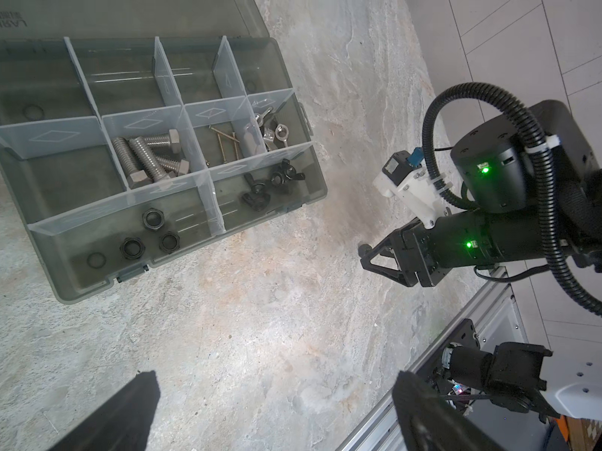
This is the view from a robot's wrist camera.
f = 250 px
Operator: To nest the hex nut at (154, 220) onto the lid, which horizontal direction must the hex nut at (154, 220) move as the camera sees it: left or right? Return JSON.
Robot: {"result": "left"}
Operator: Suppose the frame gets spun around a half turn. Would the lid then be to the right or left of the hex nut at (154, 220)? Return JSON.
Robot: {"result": "right"}
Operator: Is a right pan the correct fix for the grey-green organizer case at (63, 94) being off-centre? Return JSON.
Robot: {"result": "no"}
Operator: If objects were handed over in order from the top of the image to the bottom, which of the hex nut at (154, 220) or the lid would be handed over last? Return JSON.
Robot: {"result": "the hex nut"}
